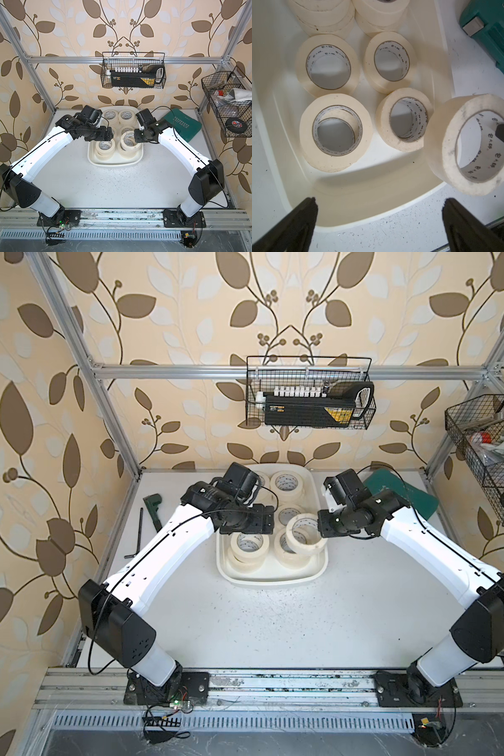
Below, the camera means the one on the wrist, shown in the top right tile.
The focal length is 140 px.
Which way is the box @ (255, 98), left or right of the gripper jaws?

left

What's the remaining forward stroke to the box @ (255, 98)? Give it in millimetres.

121 mm

